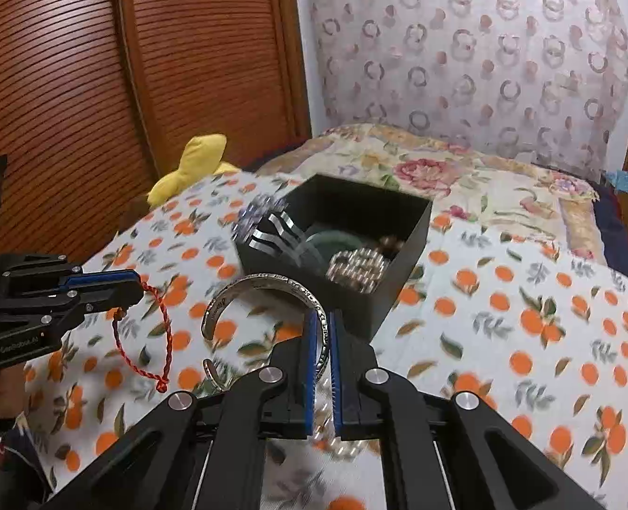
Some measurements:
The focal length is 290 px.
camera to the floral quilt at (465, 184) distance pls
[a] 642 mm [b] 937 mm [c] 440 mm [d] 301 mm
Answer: b
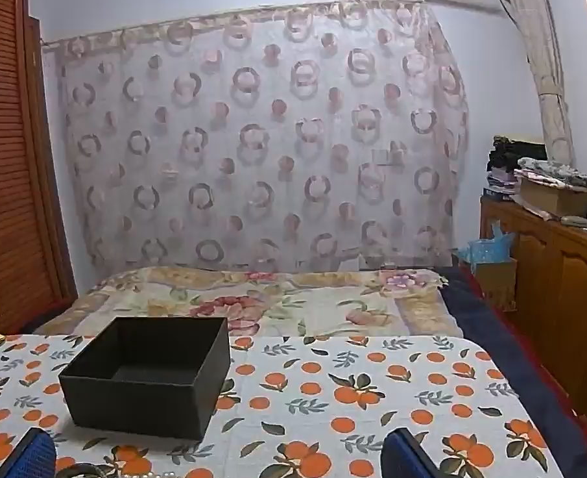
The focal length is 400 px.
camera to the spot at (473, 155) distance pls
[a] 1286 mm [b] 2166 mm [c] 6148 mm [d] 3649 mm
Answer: b
